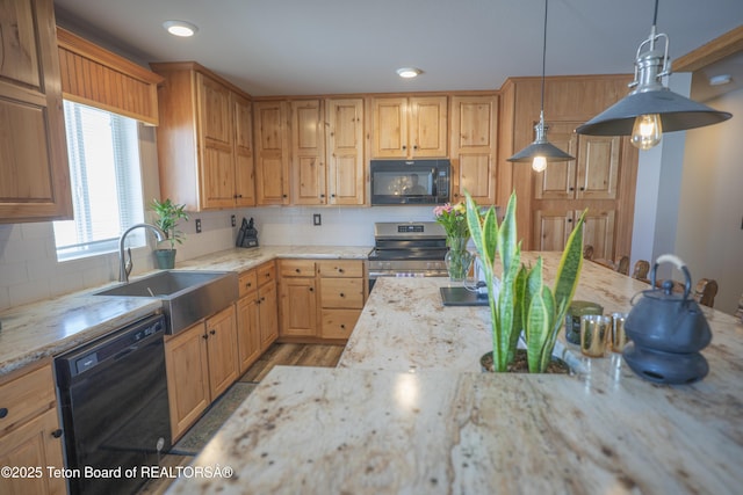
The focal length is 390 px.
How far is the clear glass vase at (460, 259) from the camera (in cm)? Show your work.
Endpoints: (459, 237), (458, 282)
Physical size ≈ 24.4 cm
Size in the image = √((459 − 458)² + (282 − 237)²) = 45 px
Distance from the camera = focal length × physical size / size in the image = 390 × 24.4 / 45 = 211.5 cm
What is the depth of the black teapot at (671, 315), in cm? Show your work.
Endpoints: (667, 254), (667, 384)
Physical size ≈ 29.0 cm
Size in the image = 384 − 254 = 130 px
Distance from the camera = focal length × physical size / size in the image = 390 × 29.0 / 130 = 87.0 cm
